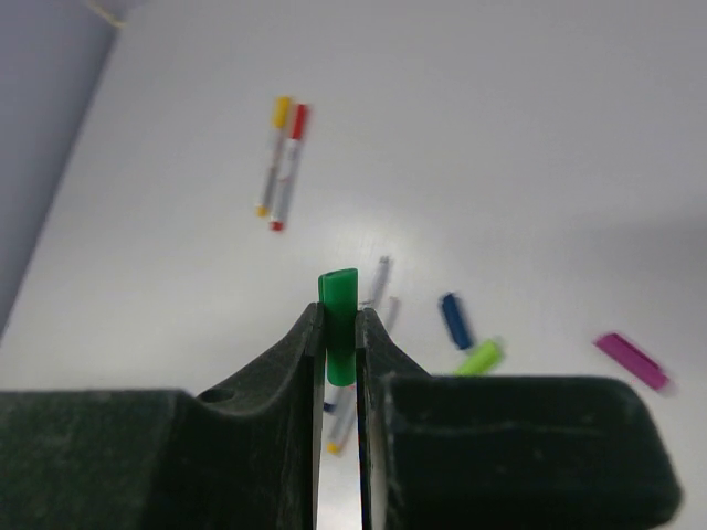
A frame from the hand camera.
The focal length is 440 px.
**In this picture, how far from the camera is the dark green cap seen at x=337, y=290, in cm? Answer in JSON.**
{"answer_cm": 14}

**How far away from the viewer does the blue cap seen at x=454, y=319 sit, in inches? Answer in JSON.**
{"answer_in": 12}

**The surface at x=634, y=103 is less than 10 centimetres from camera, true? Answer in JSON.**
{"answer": false}

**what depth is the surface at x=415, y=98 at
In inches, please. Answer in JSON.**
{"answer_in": 16}

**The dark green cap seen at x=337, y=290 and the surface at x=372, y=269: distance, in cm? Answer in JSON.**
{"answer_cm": 23}

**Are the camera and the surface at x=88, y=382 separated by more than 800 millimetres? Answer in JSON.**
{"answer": false}

